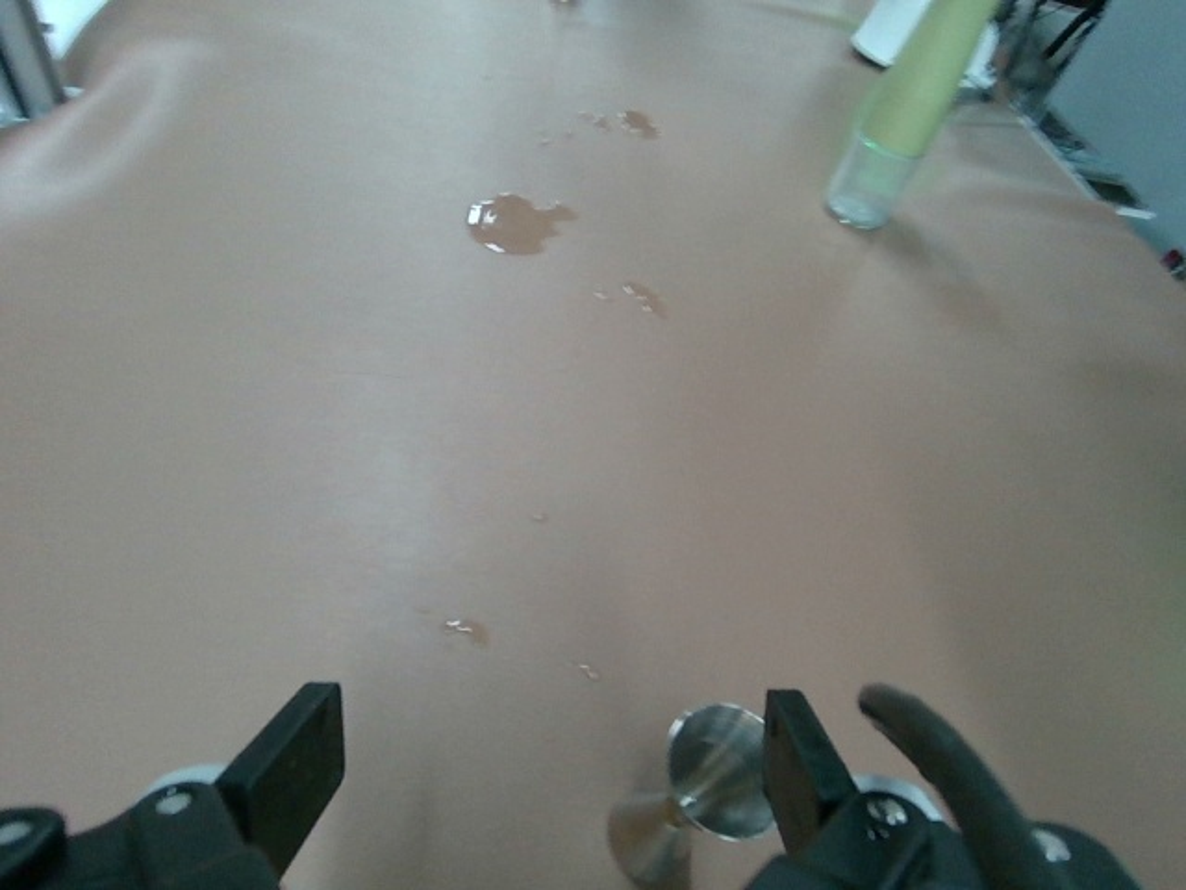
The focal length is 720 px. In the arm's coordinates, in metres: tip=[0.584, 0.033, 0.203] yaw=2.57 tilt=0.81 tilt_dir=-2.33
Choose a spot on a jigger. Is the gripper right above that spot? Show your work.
Jigger: pixel (714, 742)
Going straight down, the gripper lands at: (494, 885)
Gap right in the picture ≈ 0.075 m
Gap up in the picture ≈ 0.033 m
Picture right, in the arm's axes = (cos(yaw), sin(yaw)) = (cos(2.57), sin(2.57)) = (-0.841, 0.541)
Picture up, in the arm's axes = (-sin(yaw), cos(yaw)) = (-0.541, -0.841)
Move = gap right * picture right + gap up * picture up = 0.075 * (-0.841, 0.541) + 0.033 * (-0.541, -0.841) = (-0.081, 0.013) m
Target = tip + move = (0.584, 0.033) + (-0.081, 0.013) = (0.503, 0.046) m
Distance to move = sqrt((-0.081)^2 + 0.013^2) = 0.082 m
Lined up (within 0.02 m)? 0.082 >= 0.02, so no
